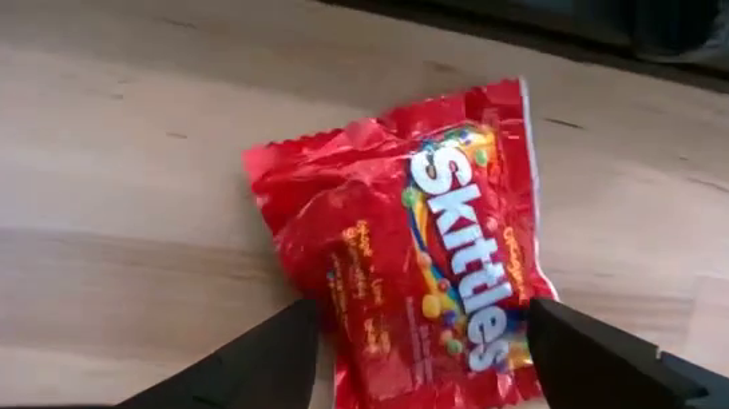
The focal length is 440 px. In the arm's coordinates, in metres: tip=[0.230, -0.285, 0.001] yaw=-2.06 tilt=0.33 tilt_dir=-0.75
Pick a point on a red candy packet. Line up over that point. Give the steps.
Red candy packet: at (407, 289)
Spot straight below the gripper: (430, 314)
Error right in the image ≈ -0.006 m
Error up in the image ≈ 0.008 m
Image right, in the arm's axes = (cos(yaw), sin(yaw)) = (cos(-2.06), sin(-2.06)) = (-0.470, -0.883)
Image up, in the arm's axes = (-sin(yaw), cos(yaw)) = (0.883, -0.470)
Move = error right × image right + error up × image up = -0.006 × (-0.470, -0.883) + 0.008 × (0.883, -0.470) = (0.010, 0.002) m
Goal = tip + move = (0.230, -0.285) + (0.010, 0.002) = (0.240, -0.283) m
Length of the move = √(0.010² + 0.002²) = 0.010 m
Already lined up (within 0.02 m)? 0.010 < 0.02, so yes
